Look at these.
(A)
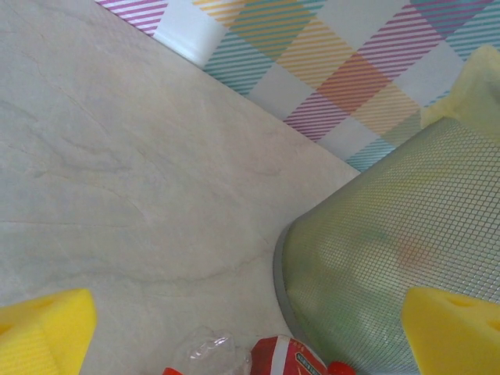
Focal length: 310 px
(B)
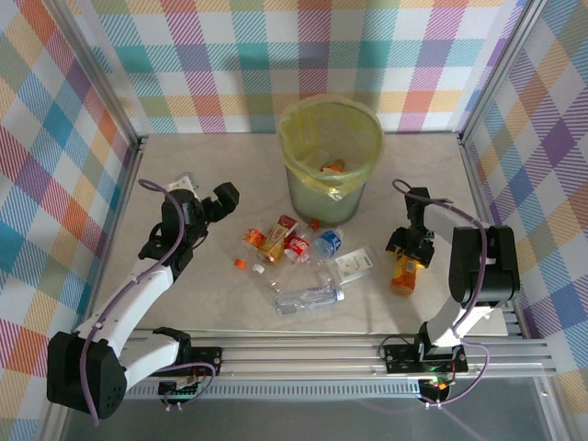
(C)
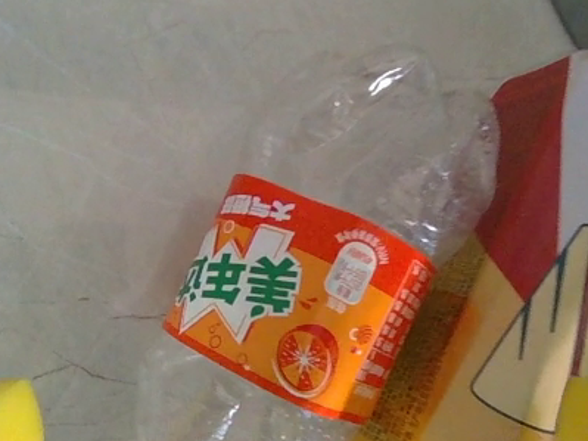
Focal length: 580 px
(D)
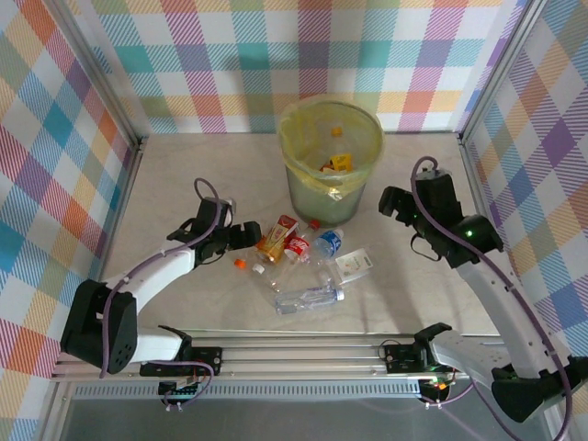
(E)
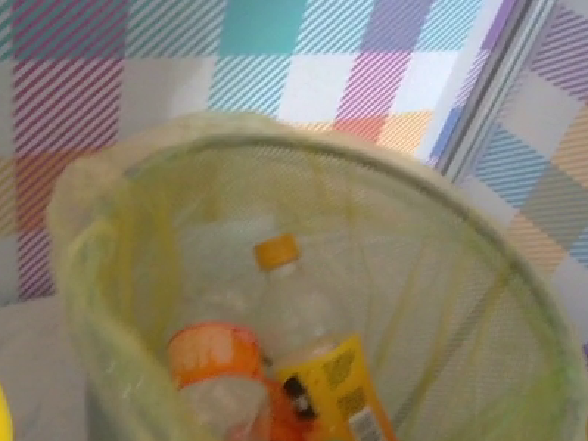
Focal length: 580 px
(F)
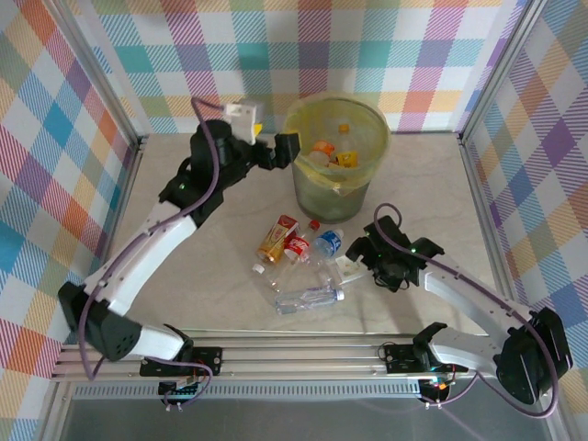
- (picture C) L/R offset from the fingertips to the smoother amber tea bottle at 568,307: Right by 6.4 centimeters
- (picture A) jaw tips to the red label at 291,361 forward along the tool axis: 10.0 centimeters
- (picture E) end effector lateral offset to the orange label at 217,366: Left by 4.6 centimeters
